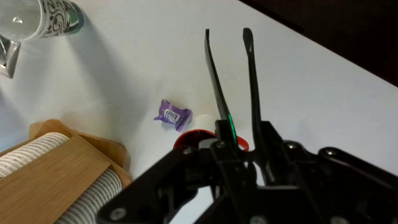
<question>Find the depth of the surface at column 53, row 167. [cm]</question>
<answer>~38.1 cm</answer>
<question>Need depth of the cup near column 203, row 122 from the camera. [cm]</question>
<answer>~42.0 cm</answer>
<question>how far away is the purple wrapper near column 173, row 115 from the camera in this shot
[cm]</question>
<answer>~44.2 cm</answer>
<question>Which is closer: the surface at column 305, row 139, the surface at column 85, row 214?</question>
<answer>the surface at column 85, row 214</answer>
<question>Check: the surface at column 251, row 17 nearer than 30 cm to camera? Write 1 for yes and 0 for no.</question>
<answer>0</answer>
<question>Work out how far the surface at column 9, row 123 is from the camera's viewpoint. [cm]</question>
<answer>~51.8 cm</answer>
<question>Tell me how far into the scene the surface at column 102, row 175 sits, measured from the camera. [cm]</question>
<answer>~45.2 cm</answer>
